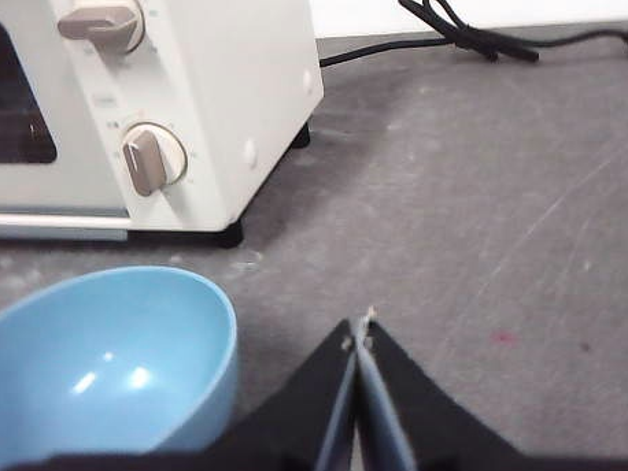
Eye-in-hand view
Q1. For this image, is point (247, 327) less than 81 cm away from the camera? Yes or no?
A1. yes

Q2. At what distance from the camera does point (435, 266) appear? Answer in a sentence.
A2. The depth of point (435, 266) is 35.3 cm.

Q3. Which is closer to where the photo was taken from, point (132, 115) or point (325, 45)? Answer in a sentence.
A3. Checking point (132, 115) against point (325, 45), the one with less depth is point (132, 115).

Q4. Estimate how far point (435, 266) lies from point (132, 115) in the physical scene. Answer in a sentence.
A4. Point (132, 115) and point (435, 266) are 18.6 cm apart.

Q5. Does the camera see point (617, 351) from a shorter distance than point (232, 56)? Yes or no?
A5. yes

